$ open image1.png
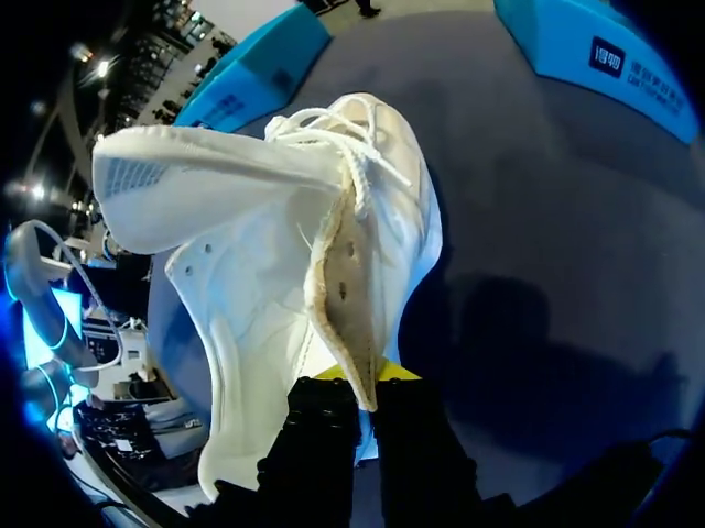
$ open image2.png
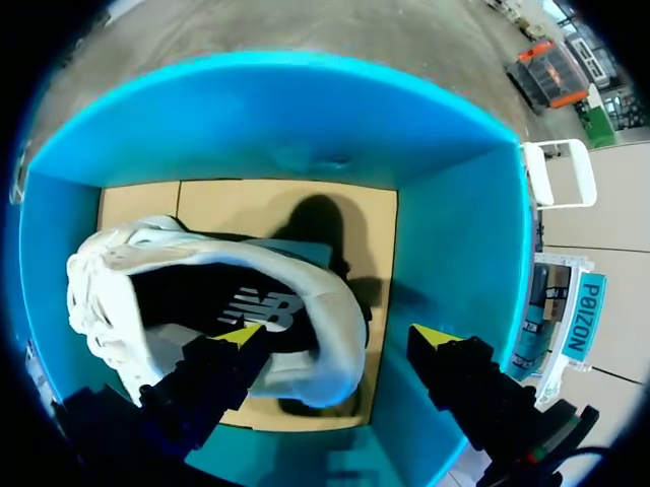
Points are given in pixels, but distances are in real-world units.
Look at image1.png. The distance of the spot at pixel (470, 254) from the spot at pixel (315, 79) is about 41cm.
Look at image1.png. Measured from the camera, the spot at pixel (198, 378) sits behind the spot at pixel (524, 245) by 16cm.
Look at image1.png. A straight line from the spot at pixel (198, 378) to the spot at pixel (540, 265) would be 53cm long.
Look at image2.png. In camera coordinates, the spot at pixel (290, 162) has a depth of 14cm.
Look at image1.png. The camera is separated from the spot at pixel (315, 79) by 31cm.
